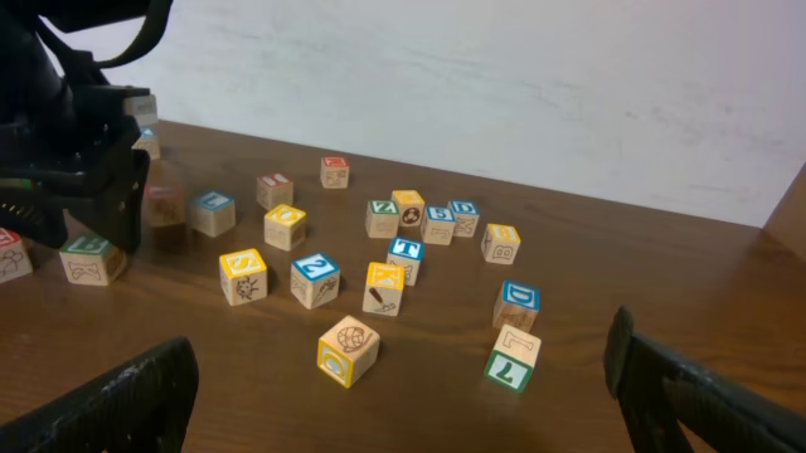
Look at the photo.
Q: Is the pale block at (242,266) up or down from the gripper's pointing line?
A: down
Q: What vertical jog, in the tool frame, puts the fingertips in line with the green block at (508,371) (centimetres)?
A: 14.7 down
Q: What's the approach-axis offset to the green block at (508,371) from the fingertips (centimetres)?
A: 15.2
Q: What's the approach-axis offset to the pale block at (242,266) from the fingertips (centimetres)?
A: 20.3
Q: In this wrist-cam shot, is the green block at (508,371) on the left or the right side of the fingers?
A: right
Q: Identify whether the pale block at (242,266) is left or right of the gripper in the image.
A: left
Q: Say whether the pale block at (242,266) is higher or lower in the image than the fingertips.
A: higher
